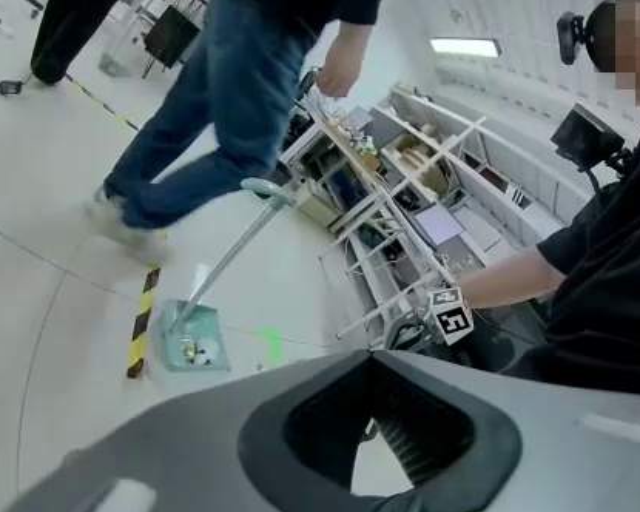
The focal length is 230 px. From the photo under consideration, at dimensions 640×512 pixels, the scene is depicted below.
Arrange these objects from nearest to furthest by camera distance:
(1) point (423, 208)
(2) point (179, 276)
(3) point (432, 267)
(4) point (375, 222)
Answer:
(2) point (179, 276) < (3) point (432, 267) < (1) point (423, 208) < (4) point (375, 222)

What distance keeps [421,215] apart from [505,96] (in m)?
2.697

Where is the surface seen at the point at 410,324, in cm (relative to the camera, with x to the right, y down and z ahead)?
(18.1, 14.3, 44.1)

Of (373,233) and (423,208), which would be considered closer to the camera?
(423,208)

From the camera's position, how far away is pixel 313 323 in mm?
1333

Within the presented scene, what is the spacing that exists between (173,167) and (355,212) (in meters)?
1.651

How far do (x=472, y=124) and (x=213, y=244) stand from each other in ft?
8.136

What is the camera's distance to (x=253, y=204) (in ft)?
5.415

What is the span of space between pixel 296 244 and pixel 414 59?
362.0 centimetres

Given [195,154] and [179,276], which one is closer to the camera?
[179,276]

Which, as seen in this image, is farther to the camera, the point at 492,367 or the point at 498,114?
the point at 498,114

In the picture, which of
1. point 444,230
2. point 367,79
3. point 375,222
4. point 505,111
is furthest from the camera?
point 367,79

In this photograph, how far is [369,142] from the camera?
217.9 centimetres

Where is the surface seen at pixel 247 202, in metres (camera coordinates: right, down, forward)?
(-0.507, -0.362, 1.596)

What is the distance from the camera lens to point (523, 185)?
1.712 m

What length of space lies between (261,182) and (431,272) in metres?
1.043

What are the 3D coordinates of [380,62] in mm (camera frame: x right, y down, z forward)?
(800, -2941, 2793)

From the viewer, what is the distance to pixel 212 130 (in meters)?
1.804

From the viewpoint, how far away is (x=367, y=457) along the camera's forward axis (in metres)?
0.920

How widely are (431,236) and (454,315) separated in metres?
1.159

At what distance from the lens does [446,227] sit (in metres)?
1.395

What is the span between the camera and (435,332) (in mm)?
413

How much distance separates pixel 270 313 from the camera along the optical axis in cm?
113.7
